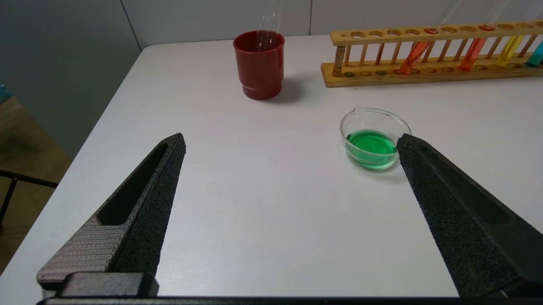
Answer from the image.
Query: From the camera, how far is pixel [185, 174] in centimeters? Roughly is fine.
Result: 36
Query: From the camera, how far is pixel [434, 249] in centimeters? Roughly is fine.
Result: 28
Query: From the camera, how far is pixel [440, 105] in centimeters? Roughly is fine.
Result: 44
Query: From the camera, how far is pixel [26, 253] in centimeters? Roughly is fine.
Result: 30
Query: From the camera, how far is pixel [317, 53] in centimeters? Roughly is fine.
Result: 57
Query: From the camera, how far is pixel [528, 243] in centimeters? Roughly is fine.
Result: 7
